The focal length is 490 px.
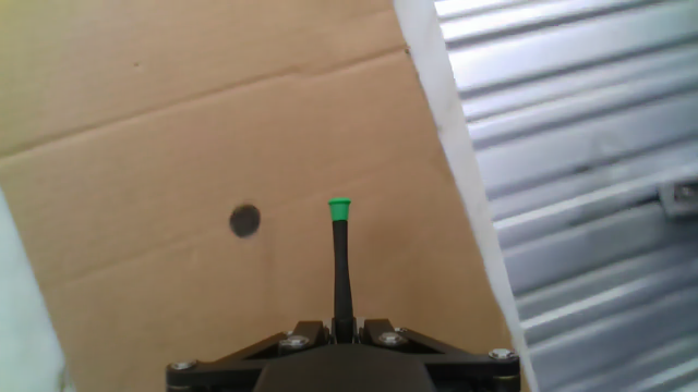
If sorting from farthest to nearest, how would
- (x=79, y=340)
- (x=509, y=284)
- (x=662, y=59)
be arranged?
1. (x=662, y=59)
2. (x=509, y=284)
3. (x=79, y=340)

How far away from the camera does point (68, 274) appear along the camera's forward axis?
316 mm

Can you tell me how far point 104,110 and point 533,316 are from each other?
1.144 ft

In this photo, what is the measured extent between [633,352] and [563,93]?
0.732ft

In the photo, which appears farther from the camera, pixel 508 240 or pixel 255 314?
pixel 508 240

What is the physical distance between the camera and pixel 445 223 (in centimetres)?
37.2

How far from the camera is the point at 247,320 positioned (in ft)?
1.104

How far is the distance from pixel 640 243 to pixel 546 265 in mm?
90

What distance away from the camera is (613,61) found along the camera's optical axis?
420 mm

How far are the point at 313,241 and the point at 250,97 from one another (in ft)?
0.360

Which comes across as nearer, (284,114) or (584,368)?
(284,114)

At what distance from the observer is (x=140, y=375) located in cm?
32.2

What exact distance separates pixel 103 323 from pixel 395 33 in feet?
0.934

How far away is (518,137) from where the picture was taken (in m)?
0.397

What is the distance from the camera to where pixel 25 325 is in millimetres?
313

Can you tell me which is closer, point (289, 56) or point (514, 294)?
point (289, 56)

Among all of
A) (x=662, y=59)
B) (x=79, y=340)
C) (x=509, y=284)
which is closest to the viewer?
(x=79, y=340)

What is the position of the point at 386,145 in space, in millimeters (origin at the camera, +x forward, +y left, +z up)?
(364, -26, 34)

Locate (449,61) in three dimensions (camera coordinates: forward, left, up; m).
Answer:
(0.384, -0.076, 0.101)

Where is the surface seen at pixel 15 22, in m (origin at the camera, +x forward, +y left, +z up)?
(0.312, 0.213, 0.107)

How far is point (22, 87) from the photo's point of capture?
1.025 ft

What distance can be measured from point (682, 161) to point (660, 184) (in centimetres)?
3.1

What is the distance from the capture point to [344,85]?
358mm
